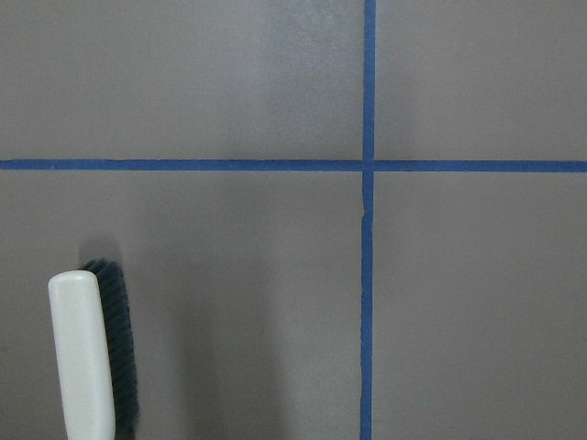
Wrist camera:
Judging by eye, the point at (400, 233) is 37.2cm from the camera.
Judging by eye, the point at (440, 396) is 36.6cm from the camera.
Judging by eye, the point at (312, 333) is 37.3cm from the camera.
Judging by eye, the point at (376, 60) is 37.7cm from the camera.
Judging by eye, the point at (182, 90) is 38.5cm from the camera.
Judging by eye, the point at (524, 38) is 37.1cm from the camera.
